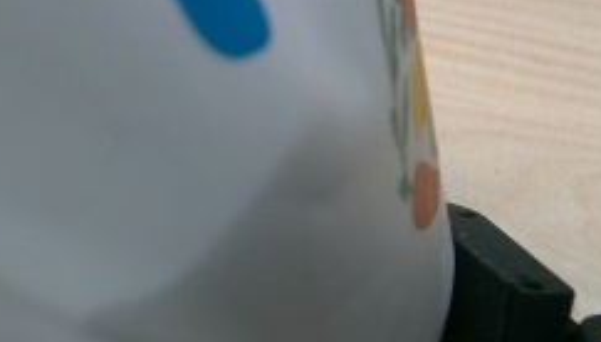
**I need the actual distance from the spot at (463, 35) to the spot at (547, 231), not the on-screen one. Measure in inches.**
3.2 inches

**Estimate the camera's range to the spot at (540, 1). Measure in inches.**
7.8 inches

**What's the 3D distance the spot at (488, 80) to the spot at (542, 18)? Measure in inches.**
1.3 inches

